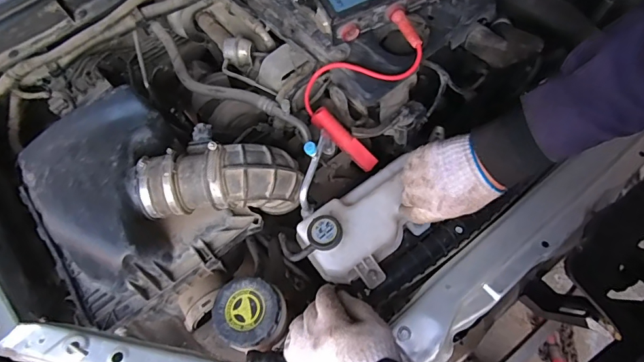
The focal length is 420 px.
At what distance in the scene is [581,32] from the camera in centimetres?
72.1

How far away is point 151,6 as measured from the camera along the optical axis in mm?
782

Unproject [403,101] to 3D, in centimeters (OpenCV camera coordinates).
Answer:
(13.7, -13.5, 69.7)

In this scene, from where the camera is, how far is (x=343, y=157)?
30.04 inches

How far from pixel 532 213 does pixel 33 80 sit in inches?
34.11

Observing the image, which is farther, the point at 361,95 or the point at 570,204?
the point at 361,95

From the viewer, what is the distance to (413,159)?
54.2 centimetres

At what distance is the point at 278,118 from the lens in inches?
29.79

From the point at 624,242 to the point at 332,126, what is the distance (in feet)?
1.562

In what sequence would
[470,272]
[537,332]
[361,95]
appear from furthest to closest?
1. [537,332]
2. [361,95]
3. [470,272]

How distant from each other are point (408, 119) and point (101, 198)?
46.3cm

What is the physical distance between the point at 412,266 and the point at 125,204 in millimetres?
410

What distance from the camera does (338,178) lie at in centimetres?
74.9

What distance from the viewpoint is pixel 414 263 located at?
1.997ft

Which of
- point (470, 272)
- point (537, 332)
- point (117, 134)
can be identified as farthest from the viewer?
point (537, 332)

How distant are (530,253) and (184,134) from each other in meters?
0.563

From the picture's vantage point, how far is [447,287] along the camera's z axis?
0.537 meters

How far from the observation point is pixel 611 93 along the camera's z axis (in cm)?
38.5

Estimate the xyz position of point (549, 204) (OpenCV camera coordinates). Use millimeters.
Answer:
(316, 32, 576)

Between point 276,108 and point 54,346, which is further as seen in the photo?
point 276,108

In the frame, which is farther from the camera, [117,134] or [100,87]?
[100,87]

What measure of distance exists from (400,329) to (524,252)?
200mm

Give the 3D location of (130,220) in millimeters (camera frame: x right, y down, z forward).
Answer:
(-259, 53, 573)
